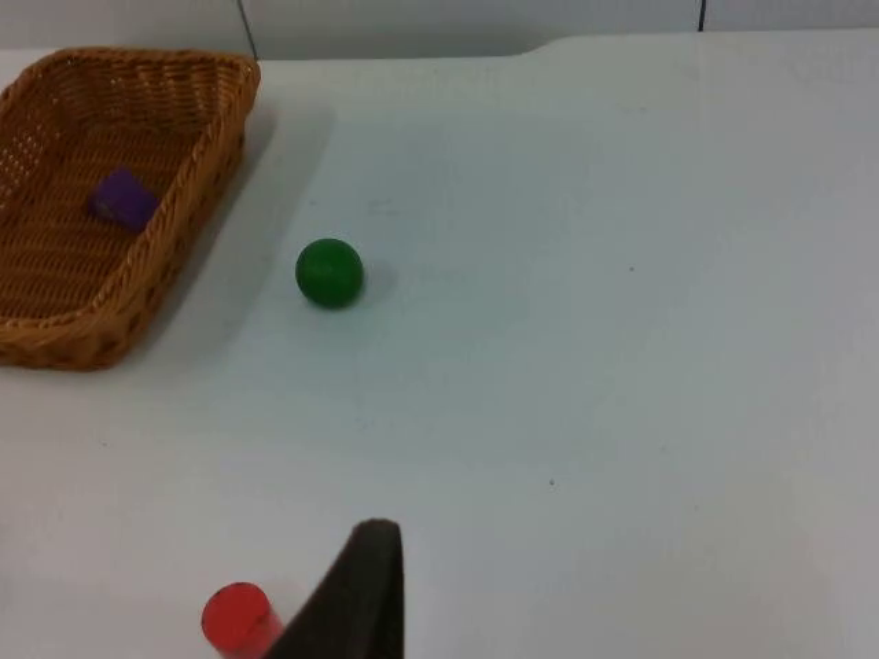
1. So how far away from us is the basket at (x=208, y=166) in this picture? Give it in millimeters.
576 mm
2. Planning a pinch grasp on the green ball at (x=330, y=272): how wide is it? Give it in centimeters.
4.3 cm
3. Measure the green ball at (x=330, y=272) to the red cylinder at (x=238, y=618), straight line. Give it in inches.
9.2 in
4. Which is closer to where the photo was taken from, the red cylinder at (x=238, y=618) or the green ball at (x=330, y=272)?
the red cylinder
